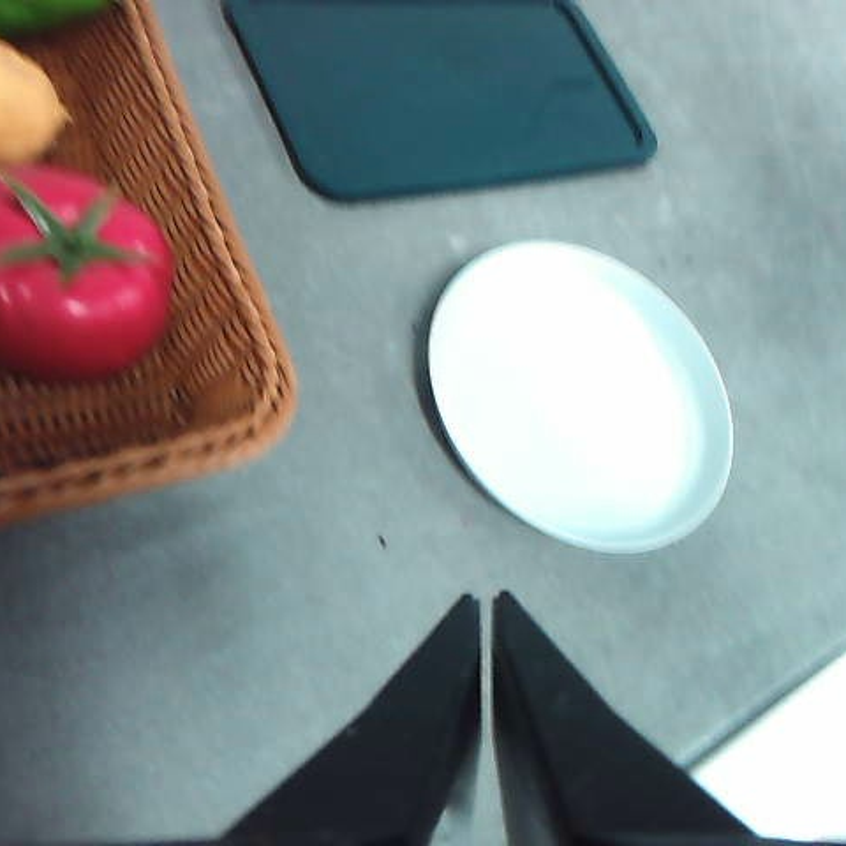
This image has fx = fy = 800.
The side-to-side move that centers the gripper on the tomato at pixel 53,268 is 153 millimetres to the left.
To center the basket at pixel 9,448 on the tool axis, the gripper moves 188 millimetres to the left and 49 millimetres down.
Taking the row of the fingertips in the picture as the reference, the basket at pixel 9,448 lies above it.
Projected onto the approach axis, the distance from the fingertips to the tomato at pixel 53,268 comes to 179 millimetres.
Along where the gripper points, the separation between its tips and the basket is 187 millimetres.
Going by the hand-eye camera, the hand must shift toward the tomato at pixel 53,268 up.
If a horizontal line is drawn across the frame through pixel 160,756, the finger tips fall above it.
